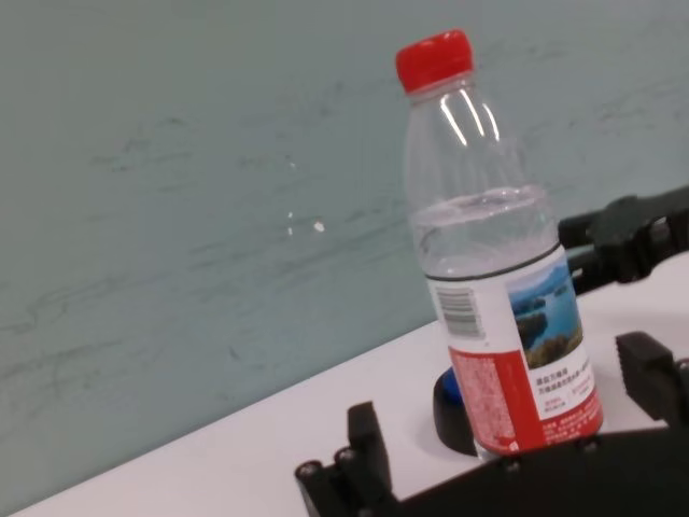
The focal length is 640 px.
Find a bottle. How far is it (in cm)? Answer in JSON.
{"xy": [501, 269], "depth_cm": 27.6}
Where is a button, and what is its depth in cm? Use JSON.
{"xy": [450, 405], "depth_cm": 39.5}
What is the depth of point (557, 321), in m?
0.285
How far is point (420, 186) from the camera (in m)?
0.292
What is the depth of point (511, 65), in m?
0.630
